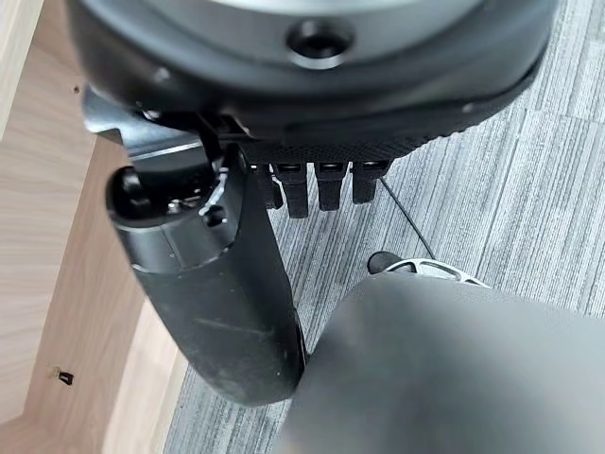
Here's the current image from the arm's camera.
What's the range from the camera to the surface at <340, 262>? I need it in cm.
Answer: 57.1
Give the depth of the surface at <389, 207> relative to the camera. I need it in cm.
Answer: 56.0
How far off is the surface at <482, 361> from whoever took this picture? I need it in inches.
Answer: 2.5
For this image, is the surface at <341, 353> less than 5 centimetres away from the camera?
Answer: no
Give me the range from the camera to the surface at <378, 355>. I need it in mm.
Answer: 77
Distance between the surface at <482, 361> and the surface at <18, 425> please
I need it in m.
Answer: 0.842
